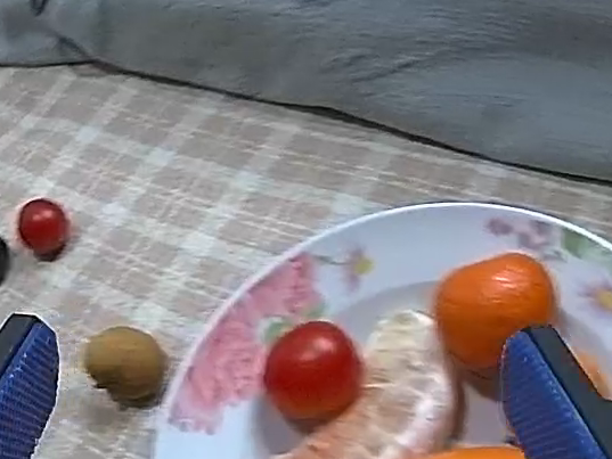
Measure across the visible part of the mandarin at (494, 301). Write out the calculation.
Actual span: about 4.0 cm
Edge pixels: (444, 349), (538, 262)
Apparent span = sqrt((538 - 444)^2 + (349 - 262)^2) = 128 px
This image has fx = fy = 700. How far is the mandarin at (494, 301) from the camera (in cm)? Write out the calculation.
Depth = focal length * actual span / apparent span = 700 * 4.0 / 128 = 21.9 cm
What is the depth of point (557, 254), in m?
0.231
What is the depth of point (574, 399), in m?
0.090
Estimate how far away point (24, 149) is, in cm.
37.0
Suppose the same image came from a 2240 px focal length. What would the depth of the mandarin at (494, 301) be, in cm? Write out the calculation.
Depth = focal length * actual span / apparent span = 2240 * 4.0 / 128 = 70.0 cm
